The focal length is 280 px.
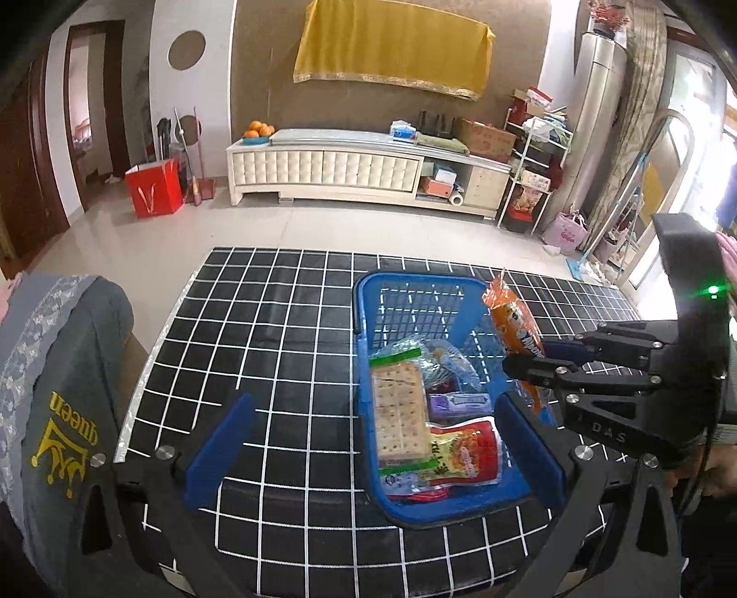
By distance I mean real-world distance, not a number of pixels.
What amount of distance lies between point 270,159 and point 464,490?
5.465ft

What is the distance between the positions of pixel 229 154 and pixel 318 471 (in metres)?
1.664

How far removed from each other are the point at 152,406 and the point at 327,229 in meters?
1.269

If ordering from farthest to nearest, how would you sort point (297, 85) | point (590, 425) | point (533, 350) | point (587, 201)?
point (587, 201)
point (297, 85)
point (533, 350)
point (590, 425)

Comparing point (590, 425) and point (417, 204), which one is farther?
point (417, 204)

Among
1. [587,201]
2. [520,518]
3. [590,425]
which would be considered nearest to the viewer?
[590,425]

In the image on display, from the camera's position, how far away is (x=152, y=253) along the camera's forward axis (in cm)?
116.0

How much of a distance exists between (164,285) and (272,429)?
3.683ft

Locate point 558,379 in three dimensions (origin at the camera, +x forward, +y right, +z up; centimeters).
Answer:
(12.3, 9.9, -3.8)

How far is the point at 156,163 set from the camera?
120.5cm

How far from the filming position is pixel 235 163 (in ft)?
4.397

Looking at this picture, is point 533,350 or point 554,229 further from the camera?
point 554,229

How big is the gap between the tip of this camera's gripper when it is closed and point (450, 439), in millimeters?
192

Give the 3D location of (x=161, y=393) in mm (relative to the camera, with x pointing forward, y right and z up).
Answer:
(295, -292, -117)

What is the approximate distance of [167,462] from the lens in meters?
0.056

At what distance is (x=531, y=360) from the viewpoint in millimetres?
150

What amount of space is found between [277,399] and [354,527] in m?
0.182

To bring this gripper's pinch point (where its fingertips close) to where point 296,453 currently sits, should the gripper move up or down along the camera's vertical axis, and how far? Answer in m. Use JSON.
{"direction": "down", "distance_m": 0.132}

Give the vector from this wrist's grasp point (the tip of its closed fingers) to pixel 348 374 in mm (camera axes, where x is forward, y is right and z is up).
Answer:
(240, -33, -53)

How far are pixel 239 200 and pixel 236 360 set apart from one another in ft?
5.159

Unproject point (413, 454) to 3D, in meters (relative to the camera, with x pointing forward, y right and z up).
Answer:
(0.255, 0.040, -0.147)

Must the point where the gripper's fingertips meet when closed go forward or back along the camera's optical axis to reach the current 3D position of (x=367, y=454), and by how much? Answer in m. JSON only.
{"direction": "forward", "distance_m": 0.052}

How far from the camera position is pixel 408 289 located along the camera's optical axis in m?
0.343

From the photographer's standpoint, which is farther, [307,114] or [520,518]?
[307,114]

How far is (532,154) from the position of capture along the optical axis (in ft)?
4.407

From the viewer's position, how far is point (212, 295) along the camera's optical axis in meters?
0.434

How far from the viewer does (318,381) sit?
35.7 cm
